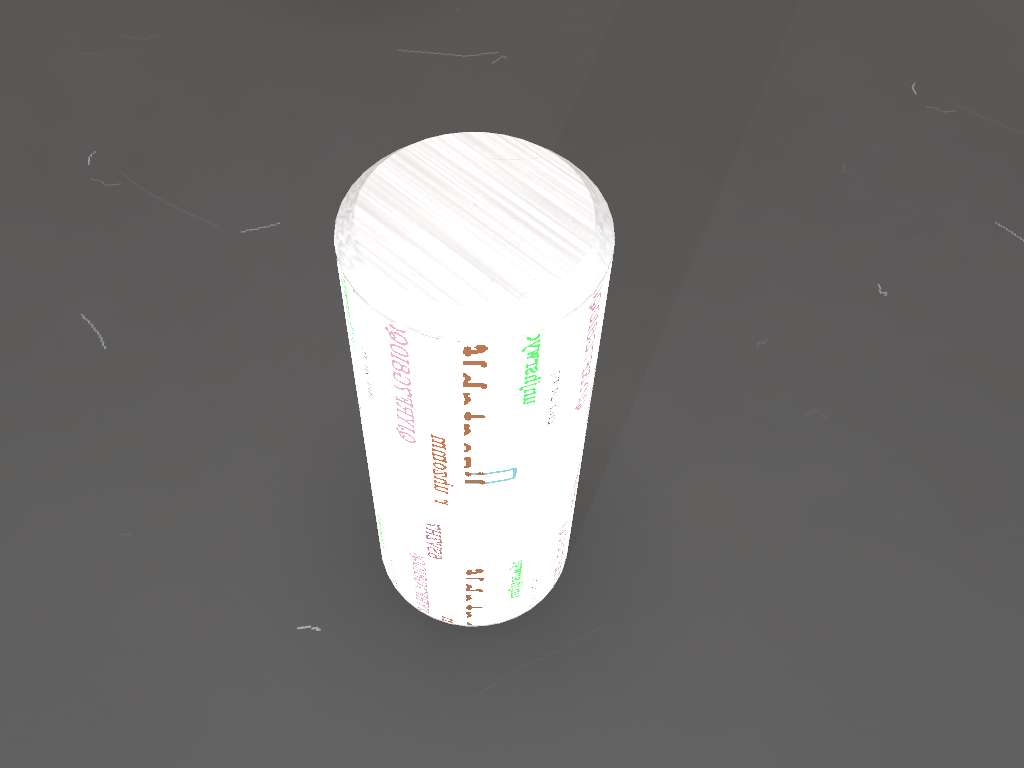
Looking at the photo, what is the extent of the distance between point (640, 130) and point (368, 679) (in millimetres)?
235

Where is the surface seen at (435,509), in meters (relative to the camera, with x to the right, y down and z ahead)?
(-0.017, 0.028, 0.242)

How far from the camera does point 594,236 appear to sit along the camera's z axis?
0.654 feet

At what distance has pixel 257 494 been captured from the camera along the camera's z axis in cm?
31.8

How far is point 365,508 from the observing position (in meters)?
0.316

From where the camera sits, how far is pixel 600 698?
28.5 cm

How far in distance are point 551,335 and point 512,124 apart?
238 mm

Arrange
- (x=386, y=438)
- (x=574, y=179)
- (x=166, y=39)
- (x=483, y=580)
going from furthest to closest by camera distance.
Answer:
(x=166, y=39) → (x=483, y=580) → (x=386, y=438) → (x=574, y=179)

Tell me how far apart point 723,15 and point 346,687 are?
32.3cm

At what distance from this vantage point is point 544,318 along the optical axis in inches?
7.54

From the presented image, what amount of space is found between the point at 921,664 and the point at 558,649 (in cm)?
9.9

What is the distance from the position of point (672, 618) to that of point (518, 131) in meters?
0.202

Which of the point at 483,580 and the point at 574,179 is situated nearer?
the point at 574,179

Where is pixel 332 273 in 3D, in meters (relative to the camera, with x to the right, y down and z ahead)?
(-0.061, -0.038, 0.369)

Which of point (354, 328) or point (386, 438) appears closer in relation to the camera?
point (354, 328)

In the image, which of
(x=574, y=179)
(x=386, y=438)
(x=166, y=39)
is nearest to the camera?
(x=574, y=179)

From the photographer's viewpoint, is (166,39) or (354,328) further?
(166,39)

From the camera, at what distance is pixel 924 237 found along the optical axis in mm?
387

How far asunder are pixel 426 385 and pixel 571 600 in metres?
0.120

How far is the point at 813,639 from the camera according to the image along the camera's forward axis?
0.297 meters

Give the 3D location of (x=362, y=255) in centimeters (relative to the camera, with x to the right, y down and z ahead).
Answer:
(-2.7, -2.3, 19.5)

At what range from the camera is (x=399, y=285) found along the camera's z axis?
19.1cm

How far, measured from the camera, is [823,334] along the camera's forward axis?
35.9cm
